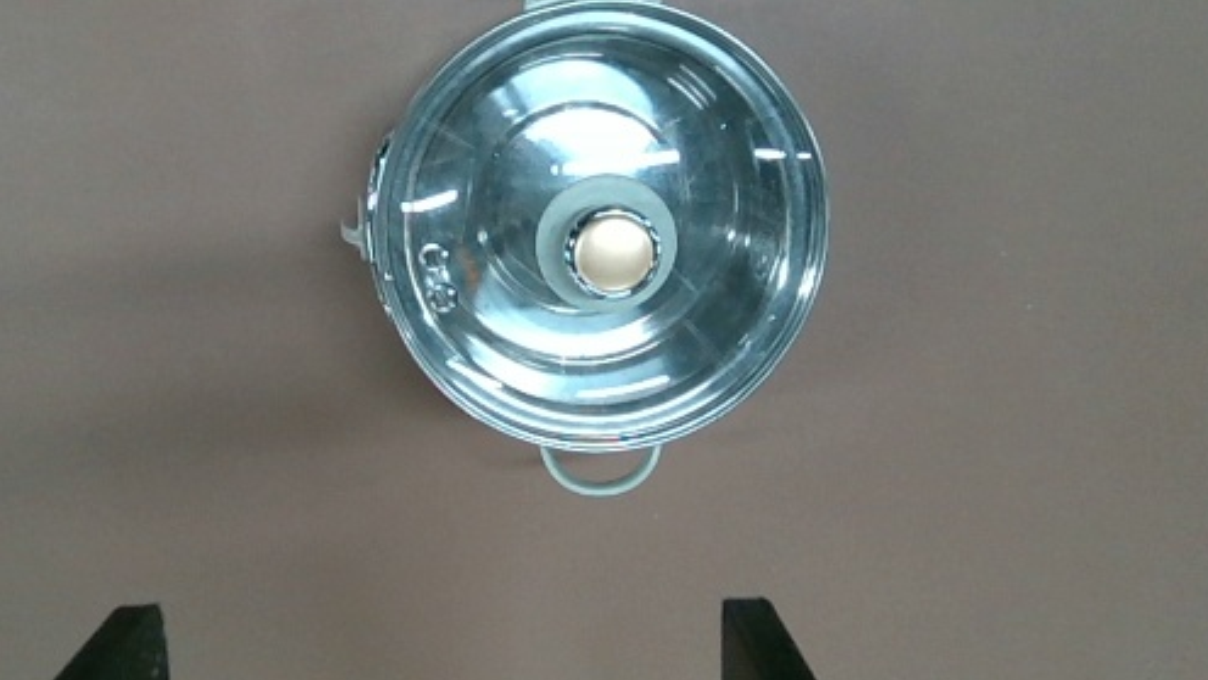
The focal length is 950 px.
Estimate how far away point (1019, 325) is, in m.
0.648
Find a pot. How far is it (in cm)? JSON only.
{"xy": [590, 227], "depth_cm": 44.8}
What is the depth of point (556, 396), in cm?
54.5
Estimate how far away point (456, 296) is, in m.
0.544
